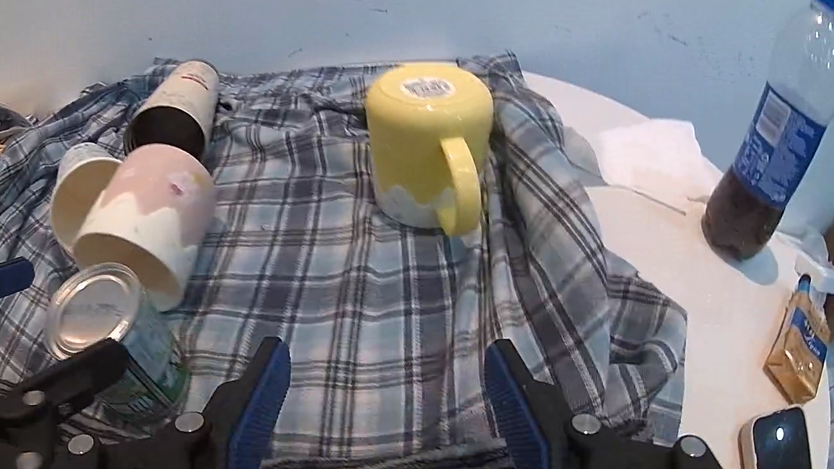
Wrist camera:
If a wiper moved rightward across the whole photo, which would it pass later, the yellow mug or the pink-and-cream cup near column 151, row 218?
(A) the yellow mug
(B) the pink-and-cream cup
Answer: (A)
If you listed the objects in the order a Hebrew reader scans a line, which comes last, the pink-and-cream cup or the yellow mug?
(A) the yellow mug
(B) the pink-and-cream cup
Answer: (B)
